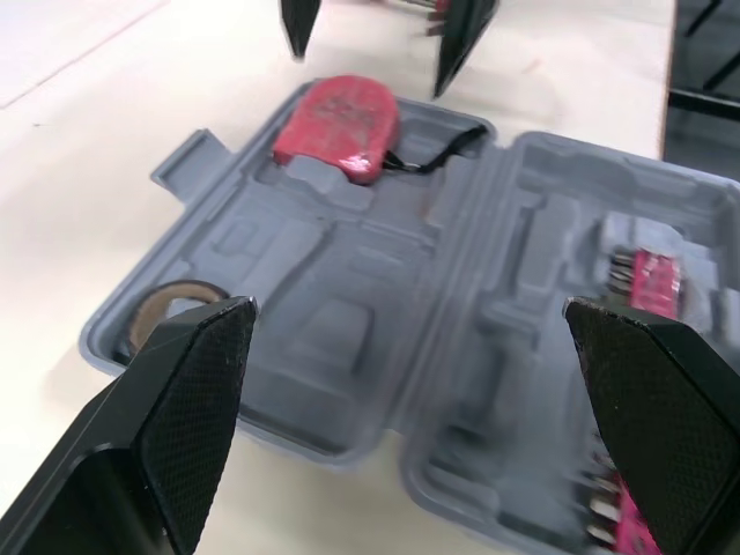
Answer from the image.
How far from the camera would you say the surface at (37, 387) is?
About 176 mm.

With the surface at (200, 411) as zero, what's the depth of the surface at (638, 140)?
About 197 mm.

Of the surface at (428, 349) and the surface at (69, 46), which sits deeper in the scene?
The surface at (69, 46).

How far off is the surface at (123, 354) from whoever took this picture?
About 175 mm.

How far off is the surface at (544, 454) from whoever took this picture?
About 157 mm.

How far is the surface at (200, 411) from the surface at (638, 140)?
About 289 mm.

